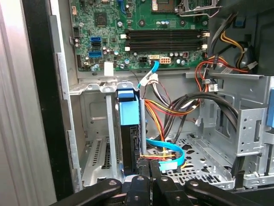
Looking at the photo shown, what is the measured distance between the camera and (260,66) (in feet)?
1.094

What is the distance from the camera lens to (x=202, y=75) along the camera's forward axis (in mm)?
333

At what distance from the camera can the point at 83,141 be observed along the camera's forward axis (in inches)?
12.22

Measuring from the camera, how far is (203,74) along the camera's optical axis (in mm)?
331

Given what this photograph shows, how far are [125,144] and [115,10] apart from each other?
0.759 ft

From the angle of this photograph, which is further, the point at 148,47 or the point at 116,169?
the point at 148,47

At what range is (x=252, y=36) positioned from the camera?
34.0 cm

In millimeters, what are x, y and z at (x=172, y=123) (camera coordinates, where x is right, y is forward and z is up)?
(63, 303, -33)

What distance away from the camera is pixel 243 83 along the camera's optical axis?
237mm

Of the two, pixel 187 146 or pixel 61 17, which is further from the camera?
pixel 187 146

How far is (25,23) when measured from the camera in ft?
0.471

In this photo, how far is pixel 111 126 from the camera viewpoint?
193 mm

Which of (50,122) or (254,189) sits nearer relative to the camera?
(50,122)

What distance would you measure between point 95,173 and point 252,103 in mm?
231

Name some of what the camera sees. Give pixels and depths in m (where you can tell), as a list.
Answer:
- flat blue data cable [182, 152]
- disk [129, 129]: 0.196 m

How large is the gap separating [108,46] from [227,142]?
0.872 feet

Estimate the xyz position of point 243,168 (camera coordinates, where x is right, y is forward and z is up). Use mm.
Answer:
(153, 239, -90)

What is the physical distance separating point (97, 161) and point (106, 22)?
23.2 centimetres
